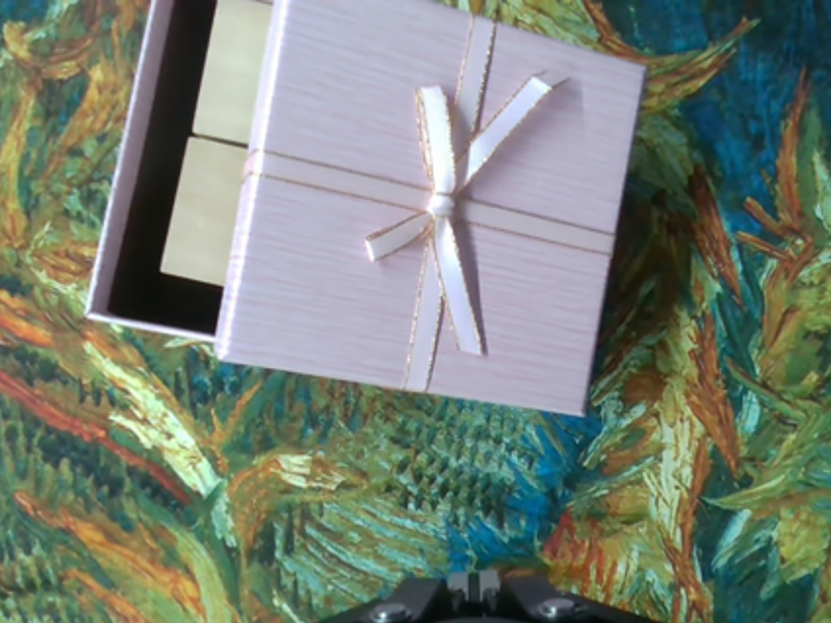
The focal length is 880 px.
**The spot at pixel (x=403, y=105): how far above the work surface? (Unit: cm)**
8.6

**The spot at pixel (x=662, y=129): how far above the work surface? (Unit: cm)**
0.0

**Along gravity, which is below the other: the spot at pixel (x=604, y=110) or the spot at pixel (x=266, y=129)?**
spot at pixel (x=604, y=110)

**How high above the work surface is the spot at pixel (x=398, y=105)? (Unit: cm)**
8.7

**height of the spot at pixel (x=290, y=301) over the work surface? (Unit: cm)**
9.3

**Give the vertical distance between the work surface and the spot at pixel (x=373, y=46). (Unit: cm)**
9.2

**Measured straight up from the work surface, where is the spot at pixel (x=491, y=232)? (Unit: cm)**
7.0

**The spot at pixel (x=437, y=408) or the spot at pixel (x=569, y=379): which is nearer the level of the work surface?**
spot at pixel (x=437, y=408)

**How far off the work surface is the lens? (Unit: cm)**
42.5

